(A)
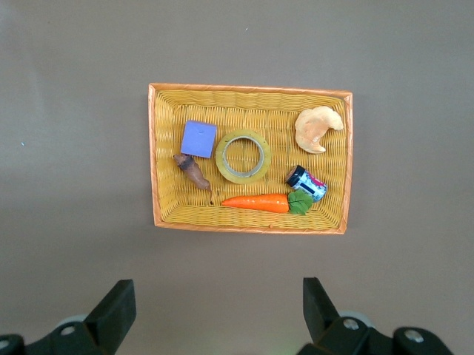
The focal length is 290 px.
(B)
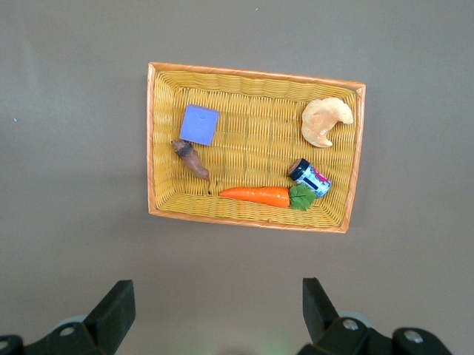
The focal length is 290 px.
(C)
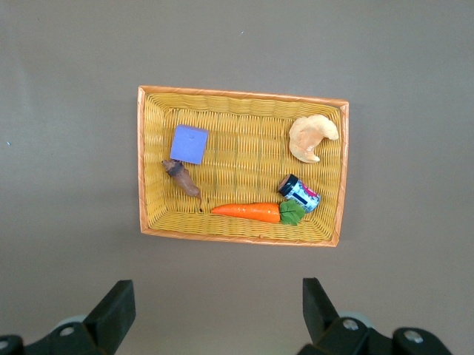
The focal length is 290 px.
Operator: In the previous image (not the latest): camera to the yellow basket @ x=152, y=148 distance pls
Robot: 52.8 cm
